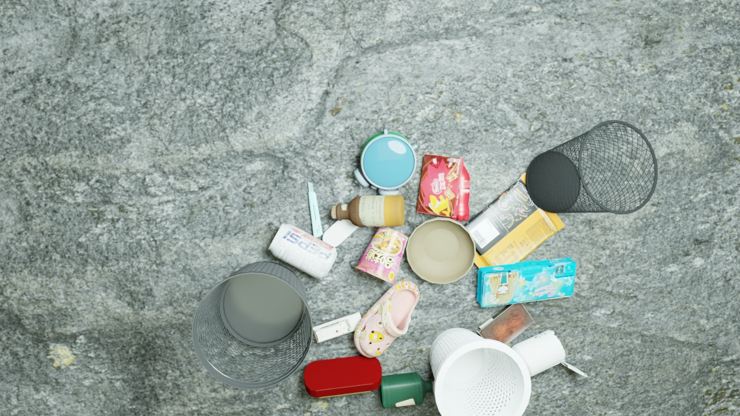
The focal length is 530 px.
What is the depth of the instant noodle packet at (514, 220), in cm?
122.2
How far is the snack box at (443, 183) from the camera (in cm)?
118.5
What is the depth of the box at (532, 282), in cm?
121.4
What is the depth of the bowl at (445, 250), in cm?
118.9
